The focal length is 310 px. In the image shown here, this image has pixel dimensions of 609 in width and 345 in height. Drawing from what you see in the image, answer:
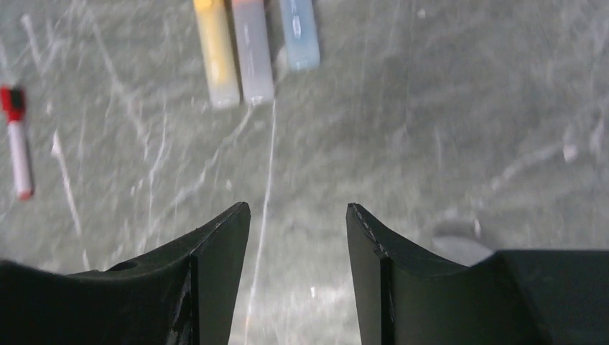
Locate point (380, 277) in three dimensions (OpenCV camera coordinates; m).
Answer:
(0.017, 0.026, 0.076)

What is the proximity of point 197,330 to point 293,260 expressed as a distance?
0.168m

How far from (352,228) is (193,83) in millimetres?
199

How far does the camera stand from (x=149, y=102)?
0.265 meters

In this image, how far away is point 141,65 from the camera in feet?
0.869

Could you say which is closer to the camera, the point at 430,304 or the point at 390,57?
the point at 430,304

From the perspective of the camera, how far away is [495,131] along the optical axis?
0.210m

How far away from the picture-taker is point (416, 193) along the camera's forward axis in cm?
22.3

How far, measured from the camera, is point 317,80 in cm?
23.3

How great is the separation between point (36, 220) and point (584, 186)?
457mm

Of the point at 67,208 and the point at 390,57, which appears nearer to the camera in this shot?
the point at 390,57

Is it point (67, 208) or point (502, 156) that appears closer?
point (502, 156)

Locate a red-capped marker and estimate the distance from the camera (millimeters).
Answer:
[16,140], 295 millimeters

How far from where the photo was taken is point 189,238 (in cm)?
9.8

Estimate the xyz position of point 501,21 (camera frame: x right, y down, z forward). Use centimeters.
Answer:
(12.7, -10.0, 20.5)

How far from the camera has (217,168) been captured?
0.837ft

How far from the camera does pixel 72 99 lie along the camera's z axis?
0.927ft

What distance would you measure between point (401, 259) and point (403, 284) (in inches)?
0.87
